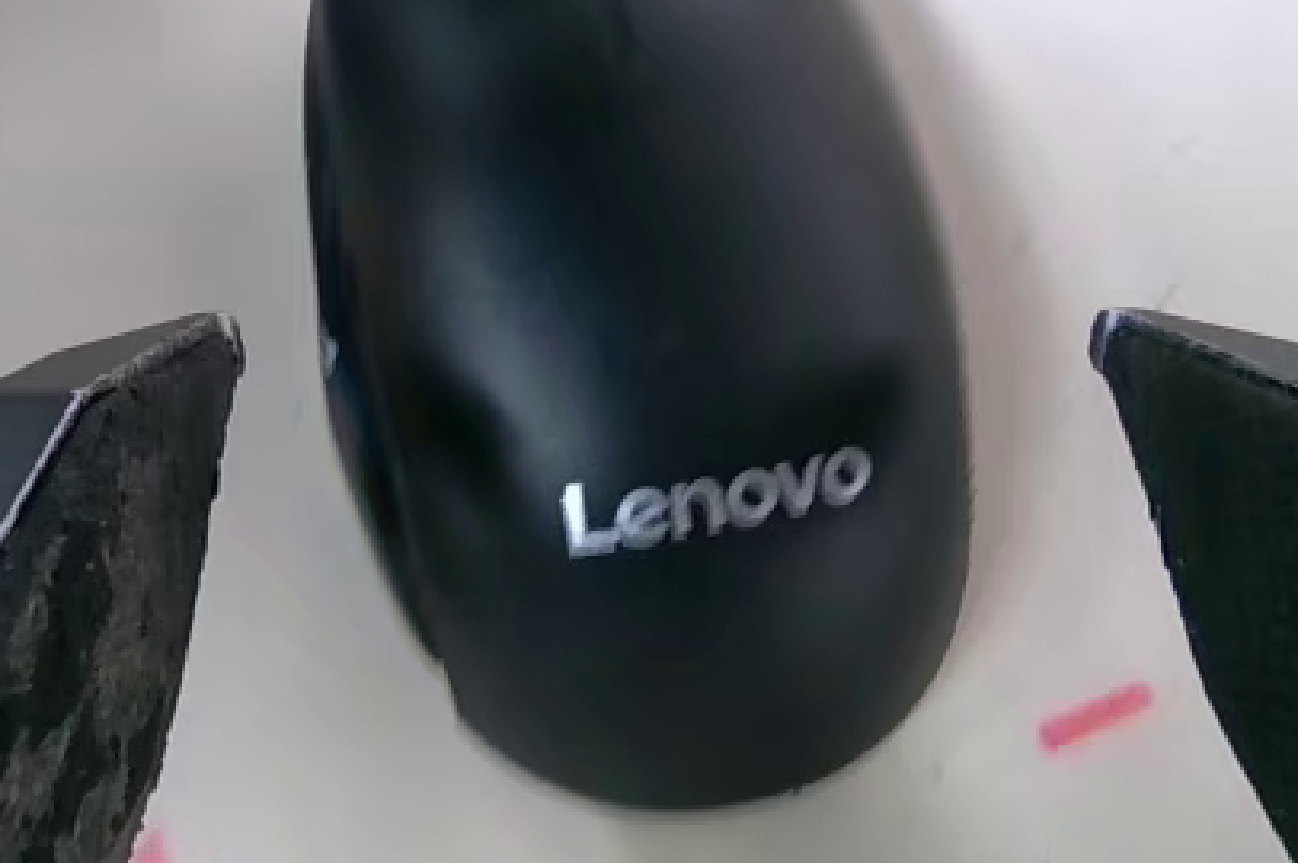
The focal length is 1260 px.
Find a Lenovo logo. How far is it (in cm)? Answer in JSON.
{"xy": [708, 506], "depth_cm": 11.4}
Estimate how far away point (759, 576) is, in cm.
11.4
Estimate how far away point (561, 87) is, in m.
0.120
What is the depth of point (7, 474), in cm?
6.5
